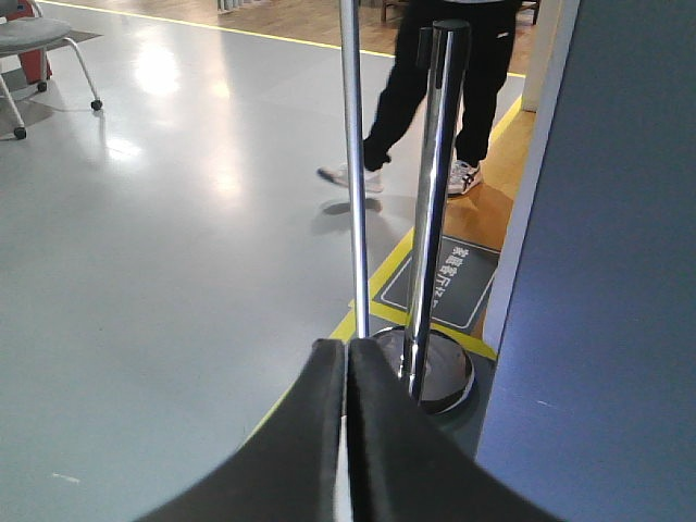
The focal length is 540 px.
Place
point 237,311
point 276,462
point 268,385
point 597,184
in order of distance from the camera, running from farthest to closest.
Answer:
point 237,311, point 268,385, point 597,184, point 276,462

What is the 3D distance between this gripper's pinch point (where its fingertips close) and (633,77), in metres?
0.43

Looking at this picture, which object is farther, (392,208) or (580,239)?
(392,208)

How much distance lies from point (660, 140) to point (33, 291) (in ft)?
5.69

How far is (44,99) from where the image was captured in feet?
10.20

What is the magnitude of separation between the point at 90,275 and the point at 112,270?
0.07m

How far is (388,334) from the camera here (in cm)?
142.5

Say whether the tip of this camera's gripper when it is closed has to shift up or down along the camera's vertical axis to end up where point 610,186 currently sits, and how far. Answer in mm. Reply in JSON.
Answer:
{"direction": "up", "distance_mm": 86}

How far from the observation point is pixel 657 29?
1.362ft

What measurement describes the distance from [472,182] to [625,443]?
167.3 cm

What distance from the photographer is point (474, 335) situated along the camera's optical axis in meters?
1.48

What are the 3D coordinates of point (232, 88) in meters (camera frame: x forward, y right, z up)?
(3.199, -0.686, 0.947)

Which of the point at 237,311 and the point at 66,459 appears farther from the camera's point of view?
the point at 237,311

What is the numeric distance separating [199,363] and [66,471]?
374mm

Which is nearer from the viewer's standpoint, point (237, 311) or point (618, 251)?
point (618, 251)

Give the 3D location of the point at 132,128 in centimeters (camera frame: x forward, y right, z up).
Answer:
(271.5, -108.5, 59.9)

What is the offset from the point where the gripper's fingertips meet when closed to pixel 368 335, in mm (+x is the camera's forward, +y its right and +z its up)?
(833, 37, -127)

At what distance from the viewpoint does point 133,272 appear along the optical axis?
5.654ft

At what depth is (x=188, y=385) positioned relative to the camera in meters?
1.35

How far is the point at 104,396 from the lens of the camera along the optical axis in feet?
4.31

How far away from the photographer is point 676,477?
62.7 cm

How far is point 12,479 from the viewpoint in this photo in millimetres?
1135

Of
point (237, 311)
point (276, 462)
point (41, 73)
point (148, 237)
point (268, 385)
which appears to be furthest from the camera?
point (41, 73)

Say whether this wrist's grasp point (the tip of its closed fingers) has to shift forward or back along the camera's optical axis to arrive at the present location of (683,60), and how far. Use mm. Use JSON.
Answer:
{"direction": "forward", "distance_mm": 297}

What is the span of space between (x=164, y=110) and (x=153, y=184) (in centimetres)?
87.0

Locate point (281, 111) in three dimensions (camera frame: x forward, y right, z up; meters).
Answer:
(2.861, -0.354, 0.726)

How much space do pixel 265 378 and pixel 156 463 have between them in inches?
12.36
